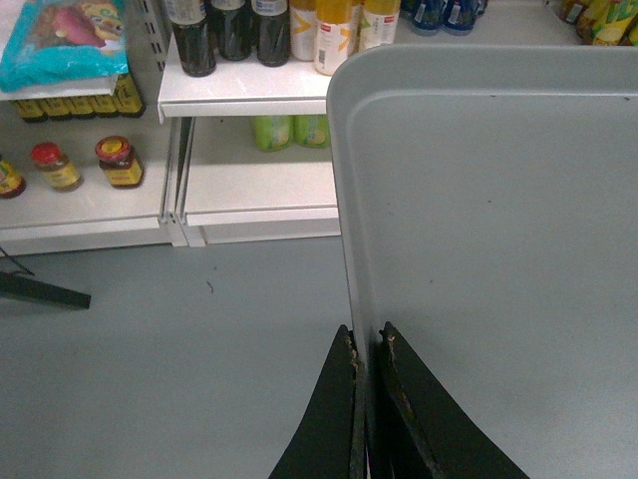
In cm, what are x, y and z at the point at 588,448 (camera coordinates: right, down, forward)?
(6.6, 5.1, 10.0)

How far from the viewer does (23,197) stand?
0.917m

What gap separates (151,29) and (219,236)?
51.5cm

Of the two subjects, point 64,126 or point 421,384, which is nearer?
point 421,384

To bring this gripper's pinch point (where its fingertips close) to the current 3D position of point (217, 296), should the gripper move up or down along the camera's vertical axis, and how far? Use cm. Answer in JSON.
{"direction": "down", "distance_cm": 9.9}

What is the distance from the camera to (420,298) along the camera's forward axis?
110mm

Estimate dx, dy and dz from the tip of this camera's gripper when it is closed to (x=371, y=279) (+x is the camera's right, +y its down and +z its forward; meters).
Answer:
(0.004, -0.014, 0.011)

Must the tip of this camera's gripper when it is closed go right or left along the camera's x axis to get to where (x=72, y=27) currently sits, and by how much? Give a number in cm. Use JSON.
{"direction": "left", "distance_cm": 42.7}

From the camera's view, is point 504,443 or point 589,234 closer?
point 504,443

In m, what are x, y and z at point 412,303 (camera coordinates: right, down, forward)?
(0.023, 0.015, 0.109)

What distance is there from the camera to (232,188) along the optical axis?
953 mm

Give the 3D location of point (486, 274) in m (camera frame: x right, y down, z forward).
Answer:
(0.045, 0.008, 0.113)

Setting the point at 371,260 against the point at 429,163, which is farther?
the point at 429,163

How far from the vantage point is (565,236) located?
0.400 ft

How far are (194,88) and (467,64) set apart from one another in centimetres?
70.3

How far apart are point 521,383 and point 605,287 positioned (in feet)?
0.151

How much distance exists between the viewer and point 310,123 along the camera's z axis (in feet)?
3.146

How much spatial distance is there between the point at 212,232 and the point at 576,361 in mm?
970

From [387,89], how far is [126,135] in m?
1.053

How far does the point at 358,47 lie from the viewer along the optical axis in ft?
2.647

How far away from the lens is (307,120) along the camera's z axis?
951 mm

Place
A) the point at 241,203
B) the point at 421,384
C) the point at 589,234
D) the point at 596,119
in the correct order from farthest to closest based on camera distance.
the point at 241,203, the point at 596,119, the point at 589,234, the point at 421,384

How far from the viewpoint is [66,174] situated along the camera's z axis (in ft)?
2.920

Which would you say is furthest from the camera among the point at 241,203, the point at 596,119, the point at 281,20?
the point at 241,203

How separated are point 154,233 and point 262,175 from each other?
30.2 cm

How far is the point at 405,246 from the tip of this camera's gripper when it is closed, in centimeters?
3.2

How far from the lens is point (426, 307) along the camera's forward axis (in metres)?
0.108
